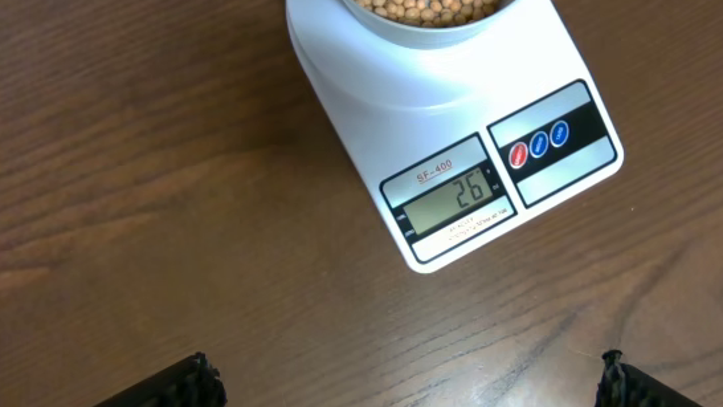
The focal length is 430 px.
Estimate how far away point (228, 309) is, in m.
0.27
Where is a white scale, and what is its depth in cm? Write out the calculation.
Location: (472, 122)
Opposite edges: (343, 144), (563, 25)
Size in the image = √((563 − 343)² + (144 − 25)²) = 250 px
True size ≈ 15.2 cm
Distance = focal length × true size / size in the image = 430 × 15.2 / 250 = 26.1 cm
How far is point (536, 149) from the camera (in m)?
0.26
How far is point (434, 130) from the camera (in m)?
0.25
